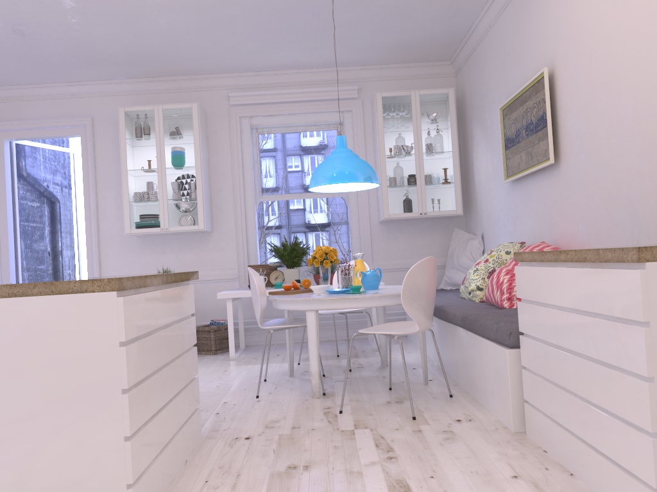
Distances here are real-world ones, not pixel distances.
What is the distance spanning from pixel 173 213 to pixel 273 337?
5.51 ft

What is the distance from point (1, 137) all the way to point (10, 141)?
0.12 meters

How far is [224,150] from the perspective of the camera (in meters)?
6.17

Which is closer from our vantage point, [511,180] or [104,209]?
[511,180]

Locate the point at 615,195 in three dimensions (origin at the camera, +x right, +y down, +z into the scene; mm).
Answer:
(1534, -273, 3040)

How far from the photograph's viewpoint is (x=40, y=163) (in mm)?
6716

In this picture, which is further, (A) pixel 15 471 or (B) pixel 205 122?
(B) pixel 205 122

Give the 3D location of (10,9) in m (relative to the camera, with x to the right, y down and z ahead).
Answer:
(-2.44, -1.82, 4.37)

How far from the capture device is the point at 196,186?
227 inches

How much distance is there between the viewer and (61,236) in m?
6.91

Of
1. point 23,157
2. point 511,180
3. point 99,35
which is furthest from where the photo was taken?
point 23,157

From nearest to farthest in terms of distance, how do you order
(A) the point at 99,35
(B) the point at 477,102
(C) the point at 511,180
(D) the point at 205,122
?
1. (C) the point at 511,180
2. (A) the point at 99,35
3. (B) the point at 477,102
4. (D) the point at 205,122

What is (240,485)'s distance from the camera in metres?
2.22

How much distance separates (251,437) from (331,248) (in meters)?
1.68

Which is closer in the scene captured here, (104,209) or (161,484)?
(161,484)

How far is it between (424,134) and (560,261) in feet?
12.7

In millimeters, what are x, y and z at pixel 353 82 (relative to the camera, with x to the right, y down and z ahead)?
(270, -1789, 6211)

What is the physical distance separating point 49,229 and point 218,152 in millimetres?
2357

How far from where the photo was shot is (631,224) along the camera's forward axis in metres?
2.90

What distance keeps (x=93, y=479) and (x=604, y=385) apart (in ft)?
5.56

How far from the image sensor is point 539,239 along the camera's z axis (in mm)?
4126

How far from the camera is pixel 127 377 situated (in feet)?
6.16

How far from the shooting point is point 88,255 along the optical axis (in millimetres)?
6174
